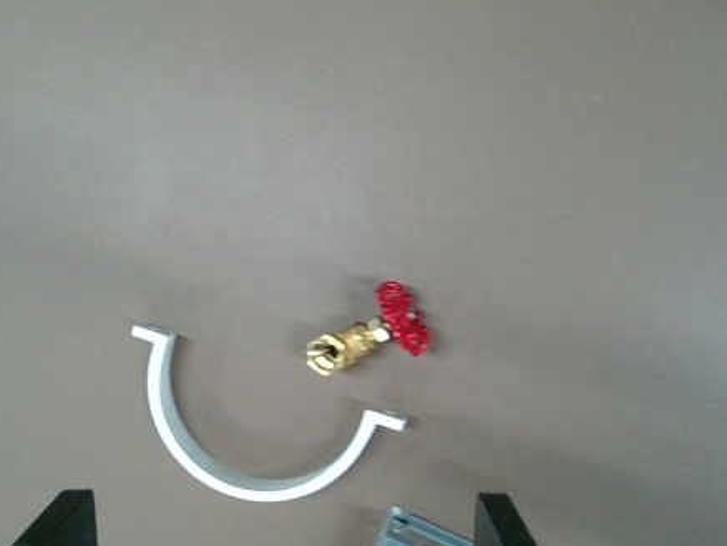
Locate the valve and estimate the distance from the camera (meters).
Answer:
[370, 341], 0.419 meters

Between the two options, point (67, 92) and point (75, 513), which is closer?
point (75, 513)

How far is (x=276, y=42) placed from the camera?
0.45 metres

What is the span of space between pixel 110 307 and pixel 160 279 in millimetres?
45

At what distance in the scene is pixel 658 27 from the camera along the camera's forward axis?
0.42 meters

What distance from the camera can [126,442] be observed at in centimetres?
46.8

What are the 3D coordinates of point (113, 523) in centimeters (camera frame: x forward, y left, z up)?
(47.0, 18.9, -19.0)

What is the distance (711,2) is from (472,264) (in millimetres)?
221

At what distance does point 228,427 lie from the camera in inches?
18.08

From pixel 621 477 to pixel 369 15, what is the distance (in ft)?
1.16

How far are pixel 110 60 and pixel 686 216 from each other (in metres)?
0.41

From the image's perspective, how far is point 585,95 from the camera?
42.8cm

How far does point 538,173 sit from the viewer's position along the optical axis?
432mm

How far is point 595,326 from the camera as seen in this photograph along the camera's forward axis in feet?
1.41

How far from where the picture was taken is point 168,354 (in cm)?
45.3

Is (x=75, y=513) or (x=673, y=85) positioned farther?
(x=673, y=85)

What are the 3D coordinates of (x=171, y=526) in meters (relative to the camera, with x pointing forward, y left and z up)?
(0.465, 0.142, -0.189)
